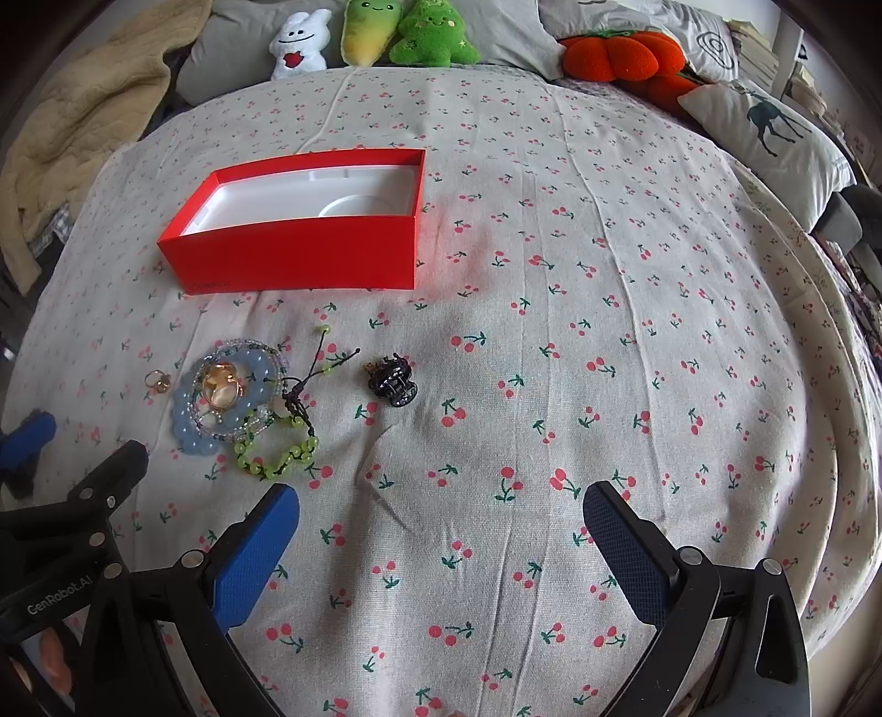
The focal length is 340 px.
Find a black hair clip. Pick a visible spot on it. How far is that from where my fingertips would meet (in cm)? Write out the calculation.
Where the fingertips would meet: at (445, 482), depth: about 12.9 cm
Black hair clip: at (393, 380), depth: about 16.8 cm
Ahead = object depth - fingertip depth = 16.8 - 12.9 = 3.9 cm
Right of the fingertips: about -2.6 cm
Down from the fingertips: about -4.1 cm
Total distance = sqrt(ahead^2 + right^2 + down^2) = sqrt(3.9^2 + (-2.6)^2 + (-4.1)^2) = 6.2 cm
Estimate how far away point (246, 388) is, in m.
0.17
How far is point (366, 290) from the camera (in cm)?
20.2
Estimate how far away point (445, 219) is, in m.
0.24
